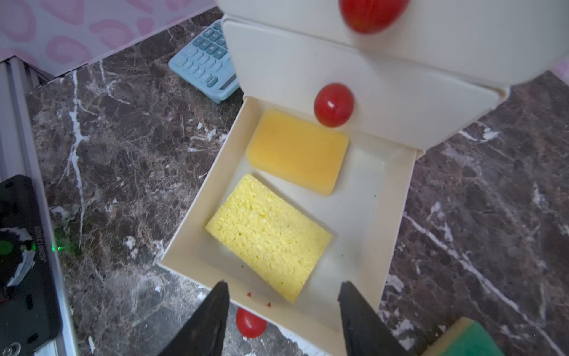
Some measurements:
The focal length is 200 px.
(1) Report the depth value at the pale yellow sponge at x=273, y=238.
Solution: 22.0 cm
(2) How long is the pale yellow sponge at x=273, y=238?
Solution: 12.0 cm
